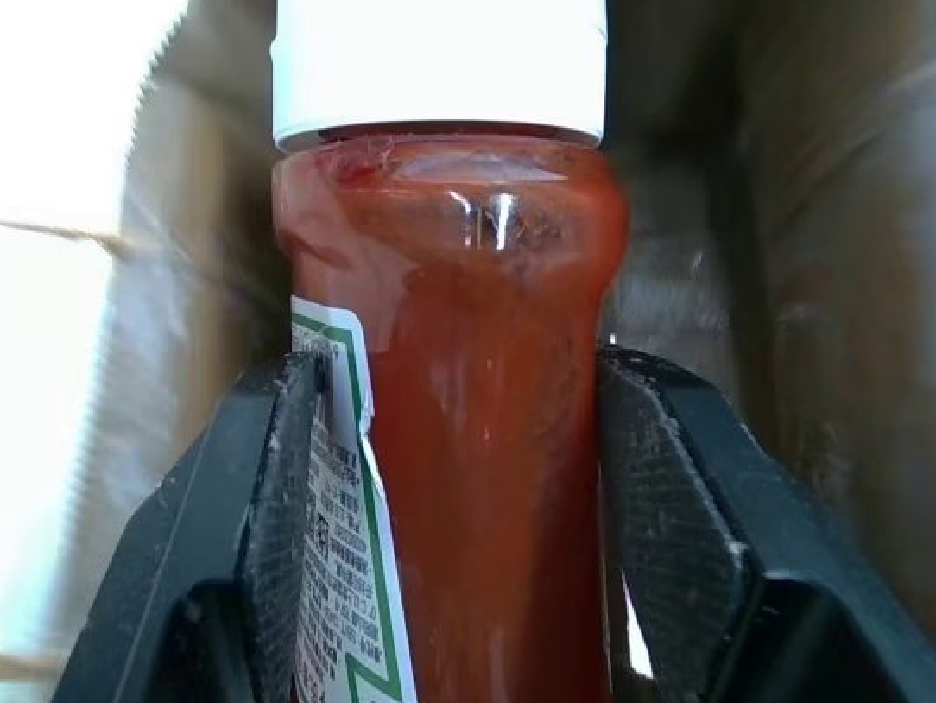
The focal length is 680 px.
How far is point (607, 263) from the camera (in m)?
0.084
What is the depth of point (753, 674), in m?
0.060
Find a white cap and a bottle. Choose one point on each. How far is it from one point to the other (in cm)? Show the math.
White cap: at (479, 26), depth ≈ 7.9 cm
Bottle: at (451, 211), depth ≈ 8.1 cm
Offset across the image ≈ 2.2 cm
Depth offset = 8.1 − 7.9 = 0.2 cm
Straight-line distance = √(offset across the image² + depth offset²) = √(2.2² + 0.2²) = 2.2 cm
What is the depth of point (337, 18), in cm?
8.4
